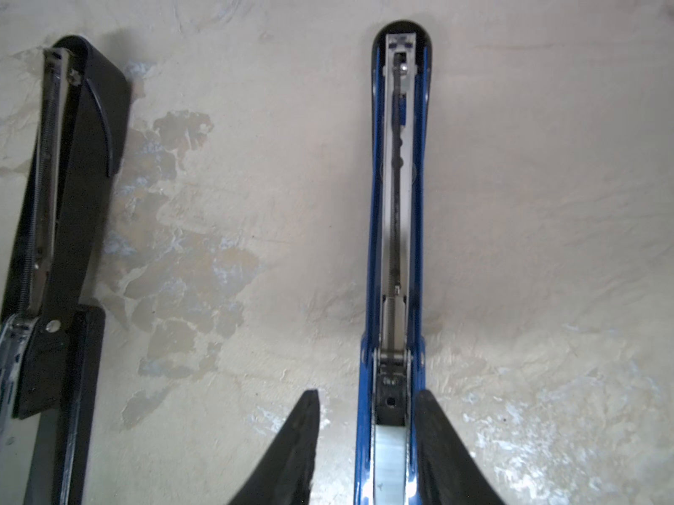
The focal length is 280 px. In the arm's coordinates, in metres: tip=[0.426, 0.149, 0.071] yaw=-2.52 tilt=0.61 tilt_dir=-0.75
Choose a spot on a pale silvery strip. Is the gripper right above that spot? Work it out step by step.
Pale silvery strip: at (386, 459)
Going straight down, the gripper lands at: (372, 385)
Error right in the picture ≈ 0.005 m
Error up in the picture ≈ -0.028 m
Picture right, in the arm's axes = (cos(yaw), sin(yaw)) = (cos(-2.52), sin(-2.52)) = (-0.813, -0.582)
Picture up, in the arm's axes = (-sin(yaw), cos(yaw)) = (0.582, -0.813)
Move = error right * picture right + error up * picture up = 0.005 * (-0.813, -0.582) + (-0.028) * (0.582, -0.813) = (-0.020, 0.020) m
New position = tip + move = (0.426, 0.149) + (-0.020, 0.020) = (0.406, 0.169) m
Distance to move = sqrt((-0.020)^2 + 0.020^2) = 0.028 m
Lined up (within 0.02 m)? 0.028 >= 0.02, so no
